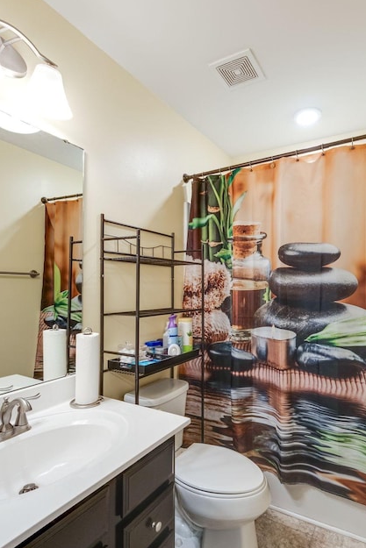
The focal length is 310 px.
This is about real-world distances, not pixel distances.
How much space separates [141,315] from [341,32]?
1.56 m

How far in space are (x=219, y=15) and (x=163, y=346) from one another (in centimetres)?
156

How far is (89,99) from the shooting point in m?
1.49

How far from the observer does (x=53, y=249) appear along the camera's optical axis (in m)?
1.29

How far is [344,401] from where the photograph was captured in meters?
1.49

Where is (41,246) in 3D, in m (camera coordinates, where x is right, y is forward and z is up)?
(-0.54, 1.25, 0.10)

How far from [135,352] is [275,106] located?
1627 mm

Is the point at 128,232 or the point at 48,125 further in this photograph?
the point at 128,232

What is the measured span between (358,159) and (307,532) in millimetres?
1981

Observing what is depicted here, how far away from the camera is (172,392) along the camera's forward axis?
161 cm

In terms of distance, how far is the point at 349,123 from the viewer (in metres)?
2.02

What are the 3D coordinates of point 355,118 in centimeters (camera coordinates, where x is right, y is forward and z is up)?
(113, 196, 100)

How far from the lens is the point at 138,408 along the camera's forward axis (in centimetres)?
122

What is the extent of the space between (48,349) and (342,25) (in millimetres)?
1823

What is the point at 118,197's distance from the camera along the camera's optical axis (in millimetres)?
1611

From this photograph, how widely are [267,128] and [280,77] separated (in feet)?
1.63

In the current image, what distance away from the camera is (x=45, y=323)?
49.9 inches

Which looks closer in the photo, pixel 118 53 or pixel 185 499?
pixel 185 499

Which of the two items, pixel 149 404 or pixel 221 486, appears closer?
pixel 221 486

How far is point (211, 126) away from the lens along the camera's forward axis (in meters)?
2.15

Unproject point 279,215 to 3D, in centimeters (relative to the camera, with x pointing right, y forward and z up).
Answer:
(56, 174, 33)
